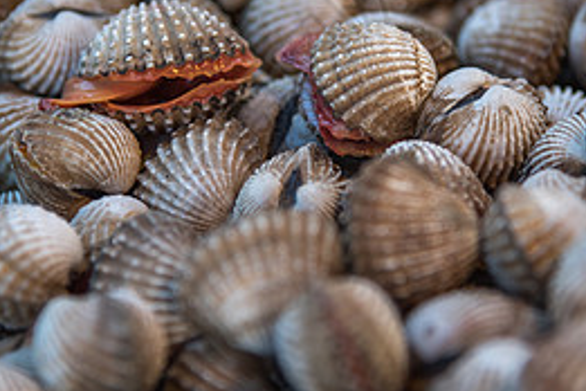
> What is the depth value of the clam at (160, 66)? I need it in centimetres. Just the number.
30.3
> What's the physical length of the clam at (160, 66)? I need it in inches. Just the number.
1.6
